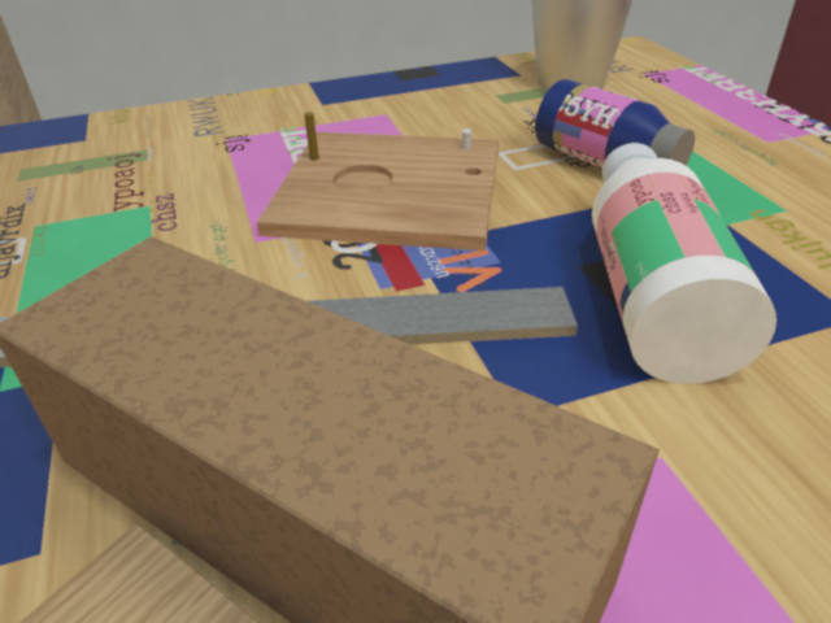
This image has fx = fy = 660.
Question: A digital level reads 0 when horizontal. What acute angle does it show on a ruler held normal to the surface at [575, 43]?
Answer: 9°

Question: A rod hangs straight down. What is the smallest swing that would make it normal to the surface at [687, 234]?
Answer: 8°

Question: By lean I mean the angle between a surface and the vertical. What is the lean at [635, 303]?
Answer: 18°

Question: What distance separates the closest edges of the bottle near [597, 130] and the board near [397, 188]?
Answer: 2.4cm

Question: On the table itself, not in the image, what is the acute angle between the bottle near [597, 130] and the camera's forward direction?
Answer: 42°

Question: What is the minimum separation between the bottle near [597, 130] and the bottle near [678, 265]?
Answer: 1.9cm

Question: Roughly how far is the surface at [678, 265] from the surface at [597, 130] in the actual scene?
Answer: 17.3cm

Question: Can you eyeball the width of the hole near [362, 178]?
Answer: 3.7cm

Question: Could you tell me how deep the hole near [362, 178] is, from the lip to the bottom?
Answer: 0.5cm

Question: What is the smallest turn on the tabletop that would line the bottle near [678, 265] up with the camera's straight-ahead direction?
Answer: 4°

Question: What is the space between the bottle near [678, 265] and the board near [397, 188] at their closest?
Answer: 5.5cm

